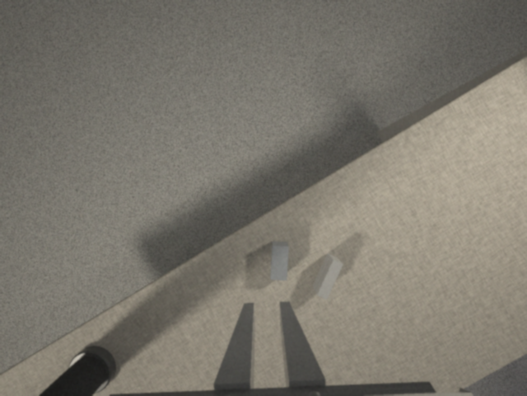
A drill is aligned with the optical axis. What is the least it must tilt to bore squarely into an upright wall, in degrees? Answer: roughly 88°
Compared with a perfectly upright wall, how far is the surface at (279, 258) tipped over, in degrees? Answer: roughly 90°
